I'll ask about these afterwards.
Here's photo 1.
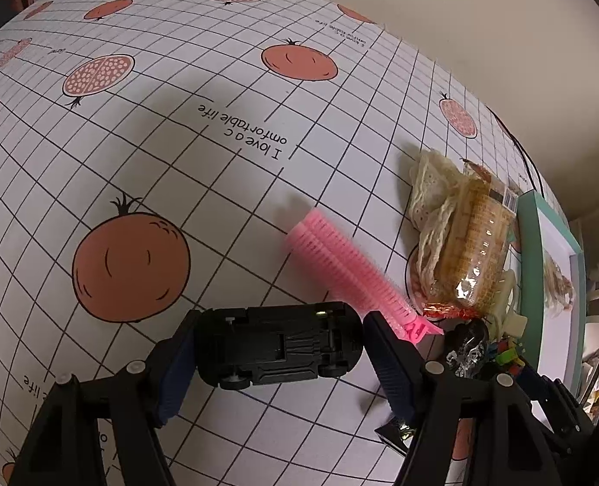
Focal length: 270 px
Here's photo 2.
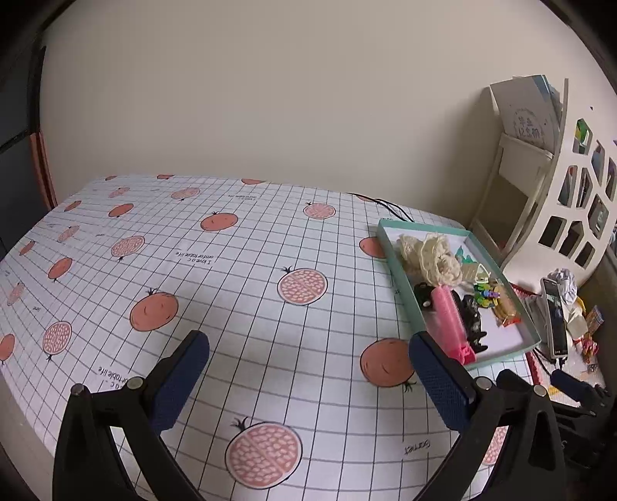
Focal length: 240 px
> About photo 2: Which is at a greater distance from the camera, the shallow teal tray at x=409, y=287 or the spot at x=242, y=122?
spot at x=242, y=122
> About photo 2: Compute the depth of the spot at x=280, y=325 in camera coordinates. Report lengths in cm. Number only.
26.2
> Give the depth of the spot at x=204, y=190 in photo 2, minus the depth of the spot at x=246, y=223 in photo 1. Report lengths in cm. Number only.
36.8
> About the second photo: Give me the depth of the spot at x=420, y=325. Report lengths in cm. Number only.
25.0
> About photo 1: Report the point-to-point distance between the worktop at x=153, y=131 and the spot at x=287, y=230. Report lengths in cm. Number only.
10.9
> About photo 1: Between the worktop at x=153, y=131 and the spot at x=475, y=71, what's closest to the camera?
worktop at x=153, y=131
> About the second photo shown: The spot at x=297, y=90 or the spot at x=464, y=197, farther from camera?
spot at x=464, y=197
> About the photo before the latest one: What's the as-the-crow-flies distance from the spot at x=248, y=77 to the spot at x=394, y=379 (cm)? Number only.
21.3
